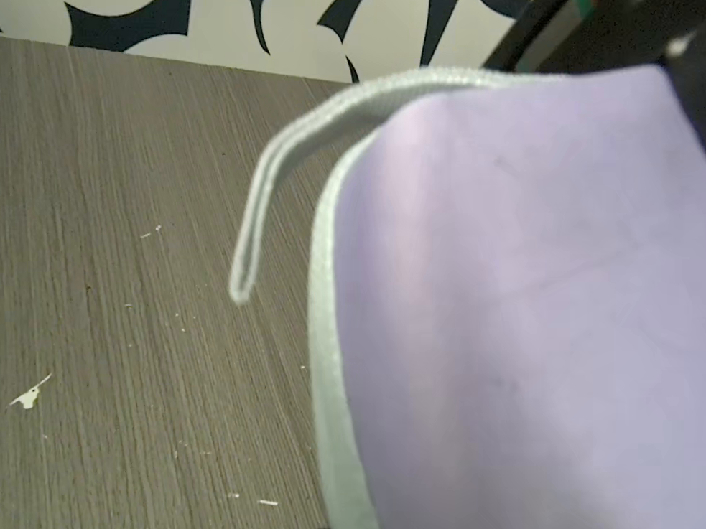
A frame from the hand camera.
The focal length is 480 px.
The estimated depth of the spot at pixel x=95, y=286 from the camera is 28.6 centimetres.
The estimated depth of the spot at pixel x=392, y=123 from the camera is 6.8 centimetres.
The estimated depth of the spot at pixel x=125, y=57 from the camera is 44.0 centimetres.
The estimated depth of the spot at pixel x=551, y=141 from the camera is 6.8 centimetres.
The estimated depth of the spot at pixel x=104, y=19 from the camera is 47.8 centimetres.
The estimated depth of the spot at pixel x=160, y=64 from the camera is 45.3 centimetres.
